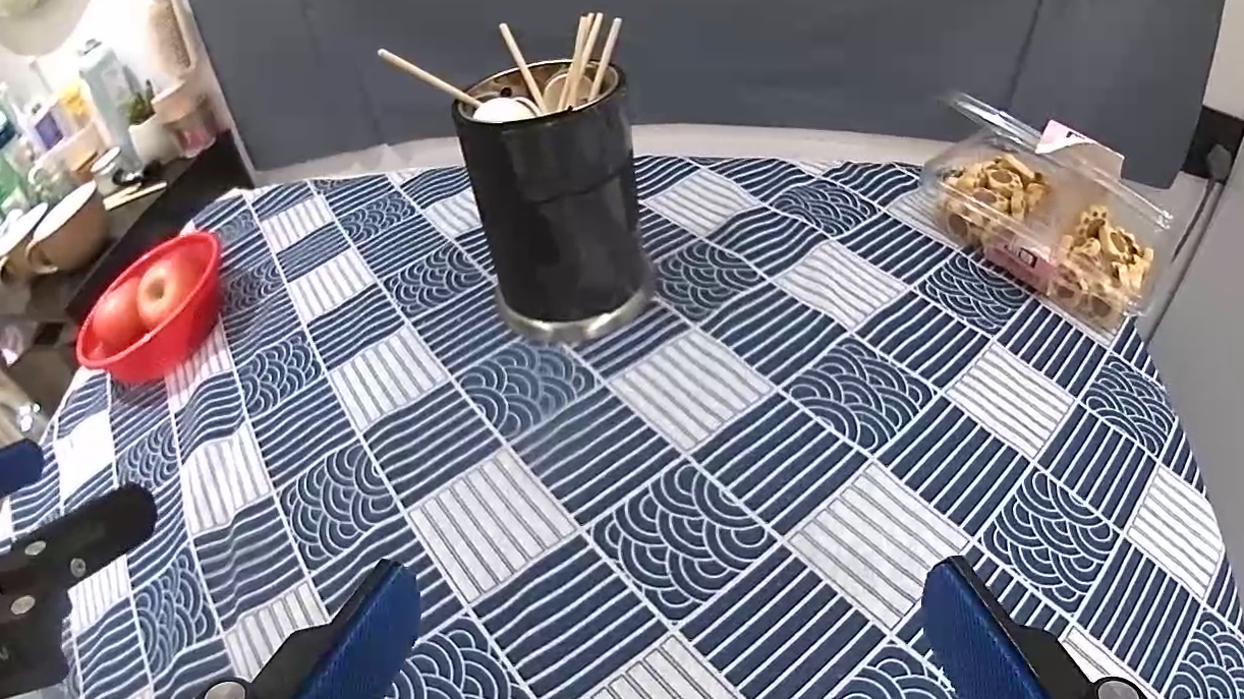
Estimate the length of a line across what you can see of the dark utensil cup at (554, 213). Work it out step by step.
Real span ~ 9.8 cm
Endpoints: (484, 229), (637, 195)
Apparent span = sqrt((637 - 484)**2 + (229 - 195)**2) = 157 px
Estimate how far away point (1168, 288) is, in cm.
62.6
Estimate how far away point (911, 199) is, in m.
0.511
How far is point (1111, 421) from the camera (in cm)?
34.5
